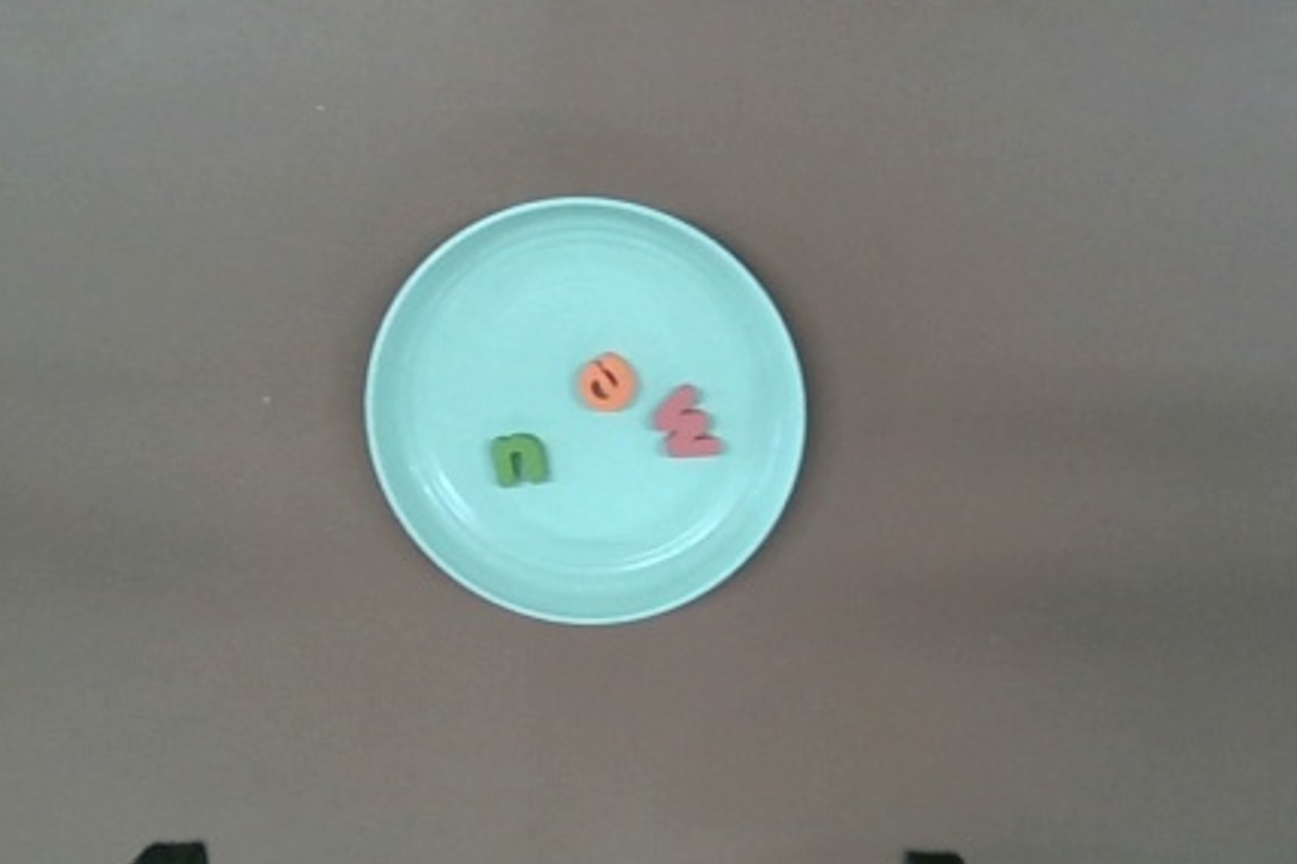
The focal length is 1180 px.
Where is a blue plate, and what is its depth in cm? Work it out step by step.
Pixel: (580, 522)
Endpoints: (368, 410), (804, 410)
Size in pixels = 804 - 368 = 436 px
Real size ≈ 19.8 cm
Distance from the camera = focal length × real size / size in pixels = 1180 × 19.8 / 436 = 53.6 cm
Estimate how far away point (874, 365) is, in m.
0.538
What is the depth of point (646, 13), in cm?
50.4
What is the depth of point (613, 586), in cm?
56.5
